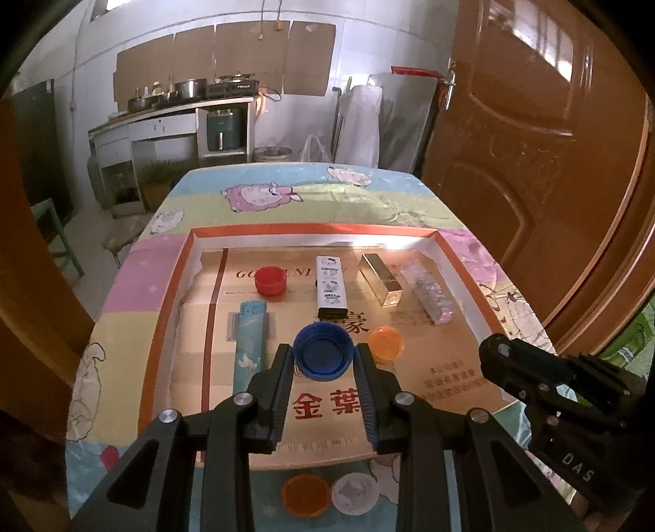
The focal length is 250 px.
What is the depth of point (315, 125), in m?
1.663
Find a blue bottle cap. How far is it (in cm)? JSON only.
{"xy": [323, 350], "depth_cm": 12.4}
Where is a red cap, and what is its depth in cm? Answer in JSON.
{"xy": [269, 279], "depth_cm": 22.4}
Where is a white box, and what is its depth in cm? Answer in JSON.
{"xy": [330, 286], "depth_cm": 22.5}
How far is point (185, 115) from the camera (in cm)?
104.6
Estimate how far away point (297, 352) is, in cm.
12.1
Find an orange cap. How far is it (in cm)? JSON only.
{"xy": [385, 343], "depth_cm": 19.2}
